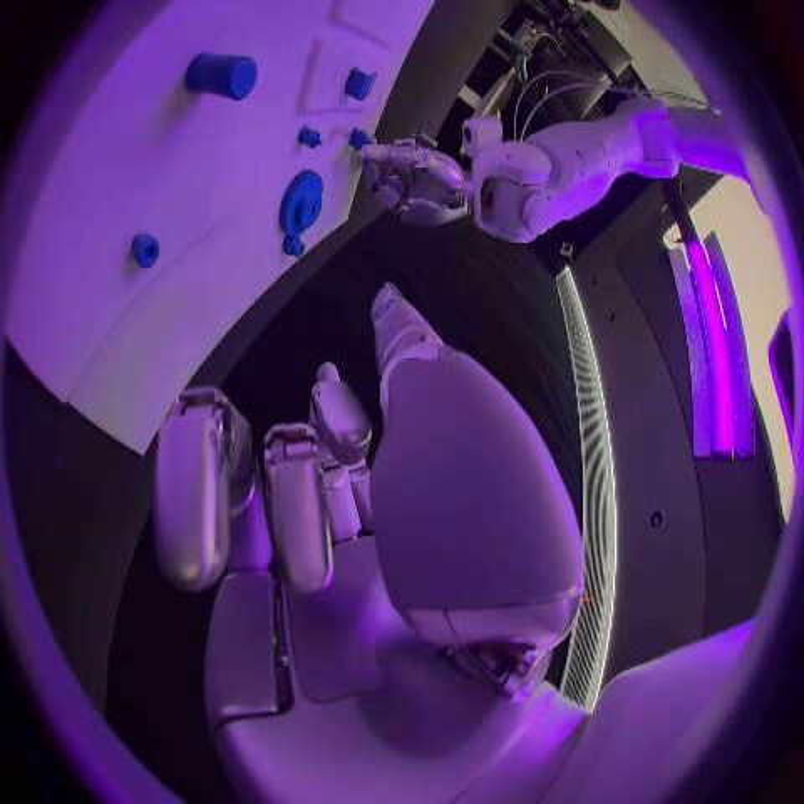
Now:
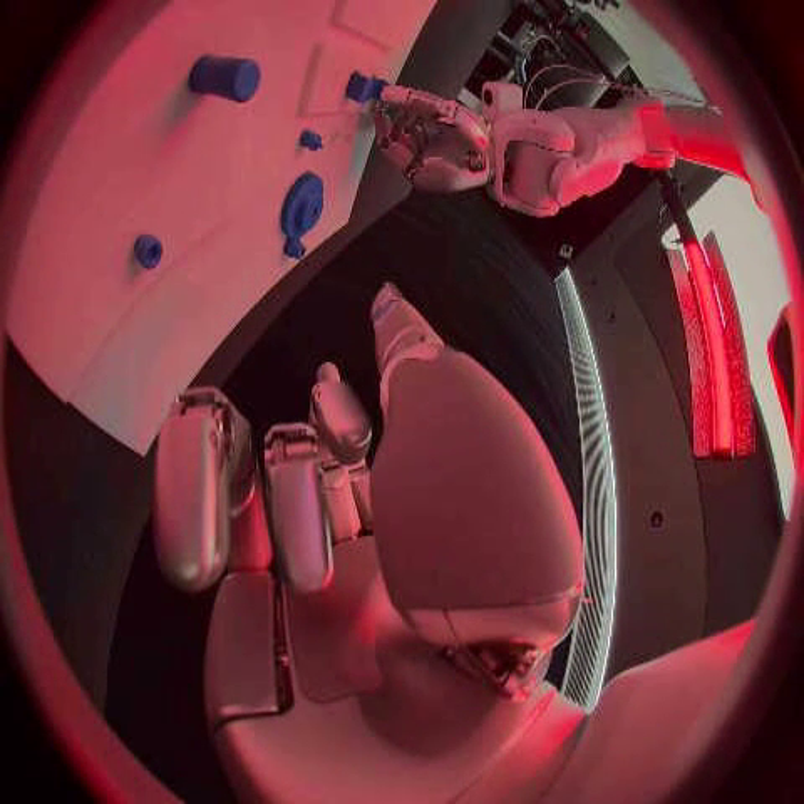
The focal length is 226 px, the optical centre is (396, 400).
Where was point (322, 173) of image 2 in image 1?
[321, 171]
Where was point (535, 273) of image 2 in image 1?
[535, 273]
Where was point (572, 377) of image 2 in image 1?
[572, 376]
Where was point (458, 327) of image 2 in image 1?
[458, 326]
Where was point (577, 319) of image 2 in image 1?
[577, 317]
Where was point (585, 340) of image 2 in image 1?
[585, 338]
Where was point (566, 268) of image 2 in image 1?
[567, 267]
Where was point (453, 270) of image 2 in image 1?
[453, 269]
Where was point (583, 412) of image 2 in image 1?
[583, 411]
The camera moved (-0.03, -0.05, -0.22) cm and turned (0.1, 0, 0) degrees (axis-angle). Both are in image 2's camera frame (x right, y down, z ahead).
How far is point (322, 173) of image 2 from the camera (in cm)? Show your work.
Match in image 1: (321, 171)
Lens distortion: too large to triangulate
Depth by eye ≈ 19.8 cm
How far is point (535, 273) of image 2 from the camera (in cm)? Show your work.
Match in image 1: (535, 273)
Lens distortion: too large to triangulate
Depth by eye ≈ 162.7 cm
